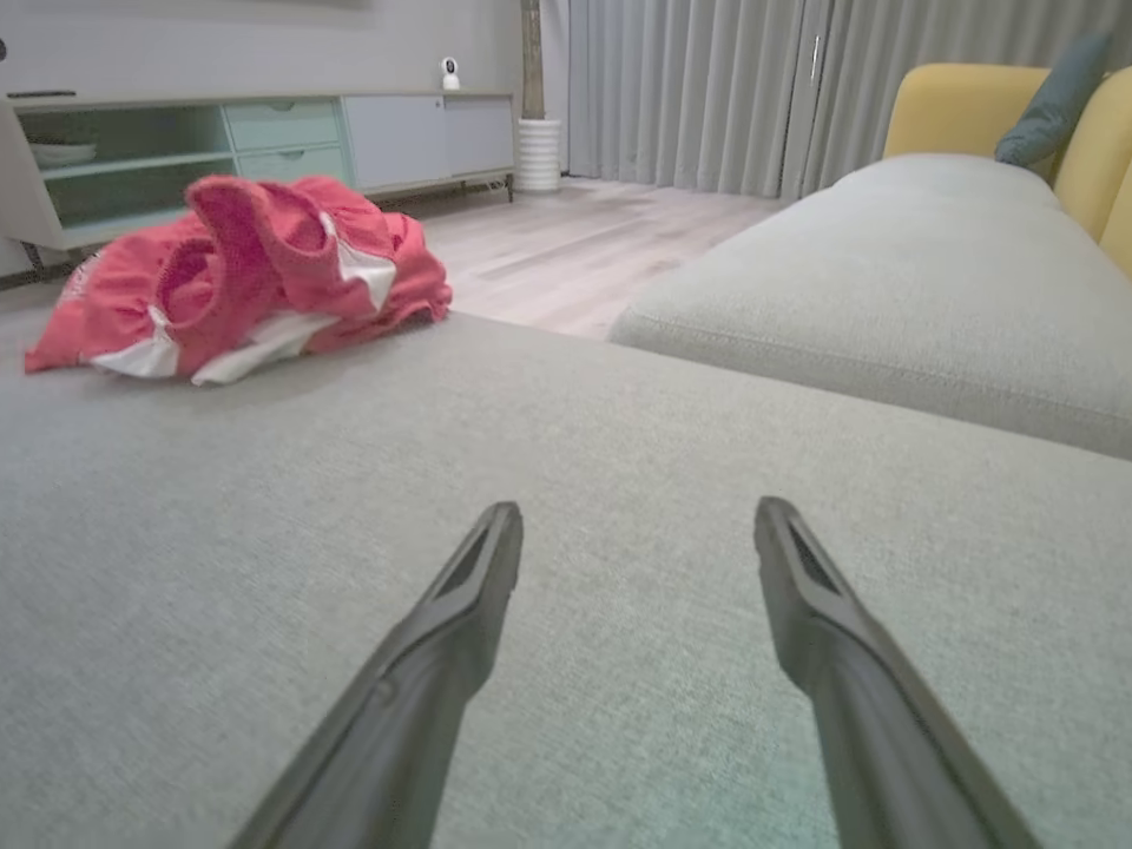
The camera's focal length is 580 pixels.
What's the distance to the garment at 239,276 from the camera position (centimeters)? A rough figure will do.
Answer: about 31 centimeters
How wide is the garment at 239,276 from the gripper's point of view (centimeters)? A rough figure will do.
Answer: about 10 centimeters
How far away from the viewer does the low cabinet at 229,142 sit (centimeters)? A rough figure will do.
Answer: about 181 centimeters
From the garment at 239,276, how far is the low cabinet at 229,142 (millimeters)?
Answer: about 2073 millimeters
